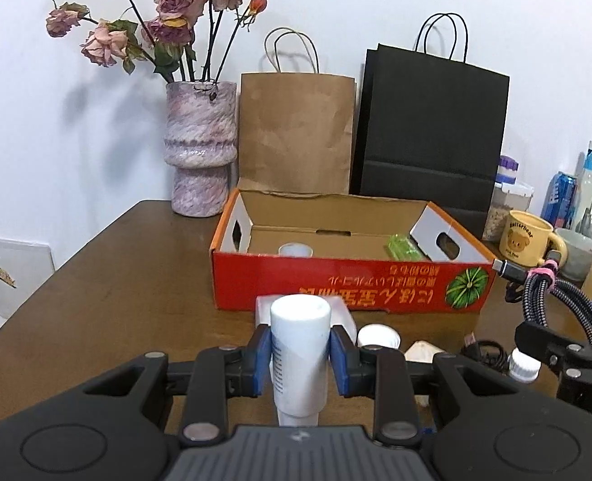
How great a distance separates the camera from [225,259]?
1.063ft

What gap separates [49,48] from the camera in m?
0.547

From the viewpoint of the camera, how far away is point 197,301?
0.363 m

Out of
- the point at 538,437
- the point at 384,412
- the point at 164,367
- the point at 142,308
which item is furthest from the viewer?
the point at 142,308

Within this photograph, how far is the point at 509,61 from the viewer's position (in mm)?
540

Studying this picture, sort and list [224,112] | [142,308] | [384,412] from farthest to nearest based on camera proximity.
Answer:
[224,112] → [142,308] → [384,412]

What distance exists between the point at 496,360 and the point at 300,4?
647 millimetres

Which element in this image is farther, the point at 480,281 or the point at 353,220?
the point at 353,220

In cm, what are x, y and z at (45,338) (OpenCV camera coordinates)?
(-26.1, 9.9, 27.0)

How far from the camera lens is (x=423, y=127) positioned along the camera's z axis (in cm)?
51.4

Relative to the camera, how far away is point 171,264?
43.4cm

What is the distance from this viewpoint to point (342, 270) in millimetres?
335

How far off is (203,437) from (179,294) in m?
0.338

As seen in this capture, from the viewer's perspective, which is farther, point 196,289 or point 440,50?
point 440,50

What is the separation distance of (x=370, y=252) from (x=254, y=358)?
43.0 centimetres

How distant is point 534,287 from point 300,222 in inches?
16.25

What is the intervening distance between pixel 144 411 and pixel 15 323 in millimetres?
359

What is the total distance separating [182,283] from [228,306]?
8.0 centimetres

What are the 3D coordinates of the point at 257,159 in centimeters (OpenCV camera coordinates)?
(-7.0, -14.7, 60.1)

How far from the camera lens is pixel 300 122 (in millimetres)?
565

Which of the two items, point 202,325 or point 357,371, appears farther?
point 202,325

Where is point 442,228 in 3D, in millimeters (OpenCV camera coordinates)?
(226, -20, 489)

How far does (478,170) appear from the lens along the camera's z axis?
531 mm
